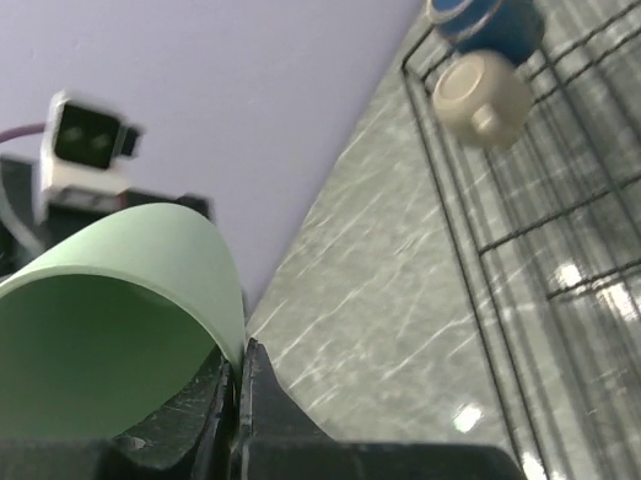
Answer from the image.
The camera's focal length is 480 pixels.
1. Ranking the objects by how close they appear to the image's bottom edge, closest first, does the dark navy mug rank above the pale-green cup at pixel column 104, row 325?
no
2. If the beige cup at pixel column 481, row 98 and the pale-green cup at pixel column 104, row 325 were lined up directly in front of the lens without changing how far each is from it, which would be at least partly hidden, the beige cup at pixel column 481, row 98 or the pale-green cup at pixel column 104, row 325?
the beige cup
3. Which way should the dark navy mug be pushed to move it toward the middle of the photo, left or right?
left
4. Sorting objects by depth in ascending order, with depth measured from the camera, which comes first, the beige cup at pixel column 481, row 98 or the pale-green cup at pixel column 104, row 325?
the pale-green cup
5. Pushing the dark navy mug from its left side in the image, would it travel toward the edge or the middle of the photo?
the edge
6. When swapping the beige cup at pixel column 481, row 98 and the pale-green cup at pixel column 104, row 325, which object travels toward the left of the frame: the pale-green cup at pixel column 104, row 325 or the beige cup at pixel column 481, row 98?
the beige cup
